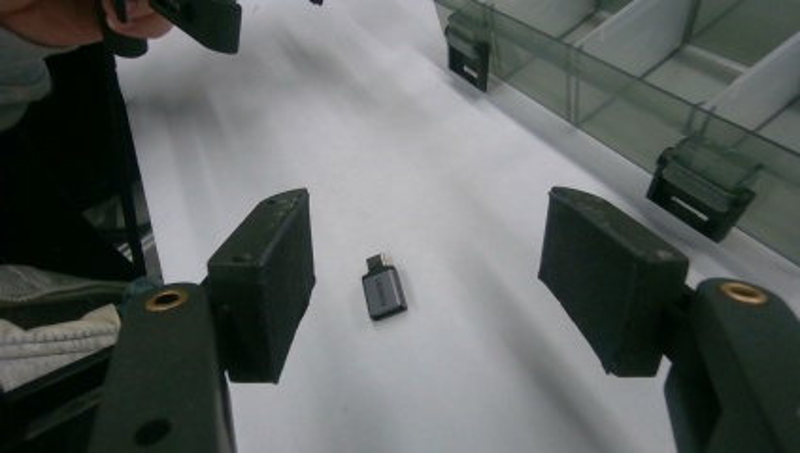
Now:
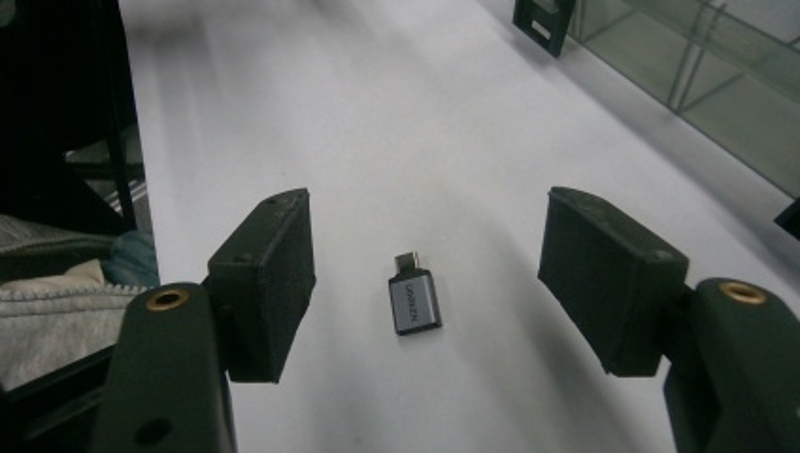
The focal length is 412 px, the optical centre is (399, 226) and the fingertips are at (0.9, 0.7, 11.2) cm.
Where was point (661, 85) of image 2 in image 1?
[562, 106]
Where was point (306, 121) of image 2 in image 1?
[292, 161]
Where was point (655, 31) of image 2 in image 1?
[548, 67]
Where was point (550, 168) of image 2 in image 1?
[485, 178]
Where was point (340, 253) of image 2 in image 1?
[322, 262]
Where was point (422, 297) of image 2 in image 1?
[388, 286]
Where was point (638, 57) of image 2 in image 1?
[542, 87]
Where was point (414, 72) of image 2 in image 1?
[374, 113]
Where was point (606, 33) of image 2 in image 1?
[521, 70]
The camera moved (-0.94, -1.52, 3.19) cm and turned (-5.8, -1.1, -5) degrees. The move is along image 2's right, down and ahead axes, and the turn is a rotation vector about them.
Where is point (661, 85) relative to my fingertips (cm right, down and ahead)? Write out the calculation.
Same point in image 1: (562, 106)
Lens distortion: small
Corrected for the turn = (562, 106) rotated by (5.8, 1.1, 5) degrees = (589, 74)
Shift in x = 589 - 661 = -72 px
Pixels from centre = 589 - 399 = 190 px
Depth = (focal length · move right - pixels from centre · move ahead) / shift = (412 · (-0.94) - 190 · 3.19) / (-72) = (-387.28 - 606.1) / (-72) = -993.38 / (-72) = 13.8 cm
Right of the camera = (x - centre x) · depth / focal length = (661 - 399) · 13.8 / 412 = 8.8 cm
Down from the camera = (y - centre y) · depth / focal length = (85 - 226) · 13.8 / 412 = -4.7 cm
Offset = (right, down, depth) - fingertips = (8.8, -4.7, 13.8) - (0.9, 0.7, 11.2) = (7.9, -5.4, 2.6) cm
Between the fingers? no
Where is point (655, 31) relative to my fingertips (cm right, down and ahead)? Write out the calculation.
Same point in image 1: (548, 67)
Lens distortion: small
Corrected for the turn = (548, 67) rotated by (5.8, 1.1, 5) degrees = (580, 31)
Shift in x = 580 - 655 = -75 px
Pixels from centre = 580 - 399 = 181 px
Depth = (focal length · move right - pixels from centre · move ahead) / shift = (412 · (-0.94) - 181 · 3.19) / (-75) = (-387.28 - 577.39) / (-75) = -964.67 / (-75) = 12.9 cm
Right of the camera = (x - centre x) · depth / focal length = (655 - 399) · 12.9 / 412 = 8.0 cm
Down from the camera = (y - centre y) · depth / focal length = (31 - 226) · 12.9 / 412 = -6.1 cm
Offset = (right, down, depth) - fingertips = (8.0, -6.1, 12.9) - (0.9, 0.7, 11.2) = (7.1, -6.8, 1.7) cm
Between the fingers? no
